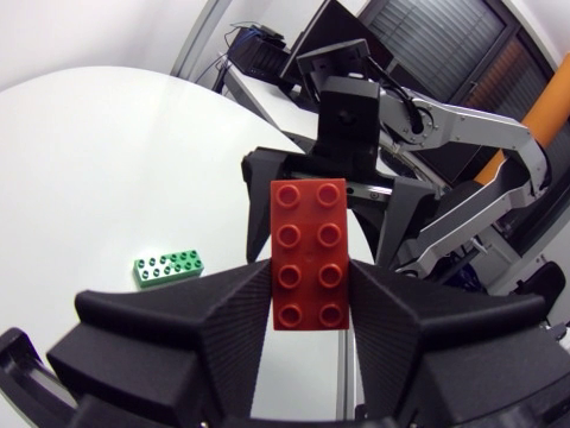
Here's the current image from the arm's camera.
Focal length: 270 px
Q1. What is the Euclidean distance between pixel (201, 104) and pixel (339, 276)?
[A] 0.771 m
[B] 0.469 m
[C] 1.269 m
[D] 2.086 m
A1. A

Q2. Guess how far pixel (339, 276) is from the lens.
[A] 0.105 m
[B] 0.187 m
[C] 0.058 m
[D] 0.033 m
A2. A

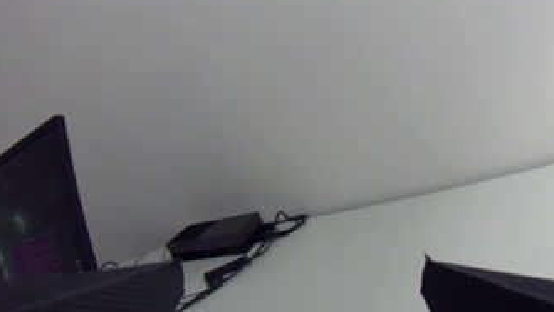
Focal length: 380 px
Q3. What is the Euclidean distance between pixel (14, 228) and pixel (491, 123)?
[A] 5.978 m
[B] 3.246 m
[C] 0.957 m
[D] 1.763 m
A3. C

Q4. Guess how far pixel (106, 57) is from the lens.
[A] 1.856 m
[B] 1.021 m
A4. B

